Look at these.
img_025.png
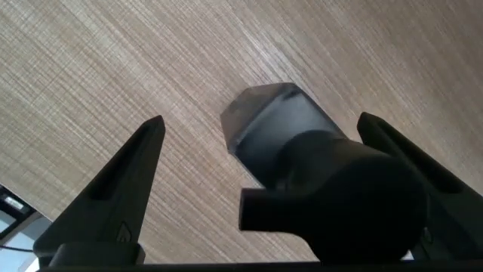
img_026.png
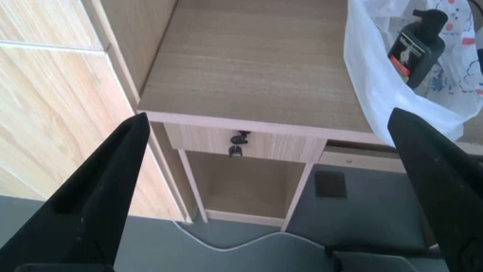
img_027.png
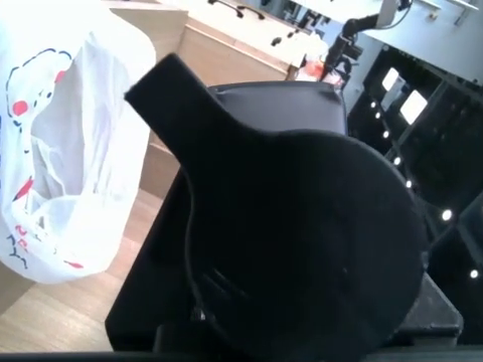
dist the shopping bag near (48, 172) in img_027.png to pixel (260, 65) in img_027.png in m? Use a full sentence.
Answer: distance from the shopping bag near (48, 172) in img_027.png to pixel (260, 65) in img_027.png is roughly 0.479 m
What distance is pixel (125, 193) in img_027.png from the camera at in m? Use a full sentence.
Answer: The distance between the lens and pixel (125, 193) in img_027.png is 0.519 m.
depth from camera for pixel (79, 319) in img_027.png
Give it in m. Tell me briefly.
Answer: Pixel (79, 319) in img_027.png is at a depth of 0.565 m.
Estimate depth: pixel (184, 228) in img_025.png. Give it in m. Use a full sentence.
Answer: Pixel (184, 228) in img_025.png has a depth from the camera of 0.193 m.
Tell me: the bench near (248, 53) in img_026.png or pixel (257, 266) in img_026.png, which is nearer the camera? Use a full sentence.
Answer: Of the bench near (248, 53) in img_026.png and pixel (257, 266) in img_026.png, the shallower in depth is the bench near (248, 53) in img_026.png.
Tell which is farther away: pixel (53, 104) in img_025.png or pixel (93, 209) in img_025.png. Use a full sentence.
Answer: Depth comparison of pixel (53, 104) in img_025.png and pixel (93, 209) in img_025.png: the farther is pixel (53, 104) in img_025.png.
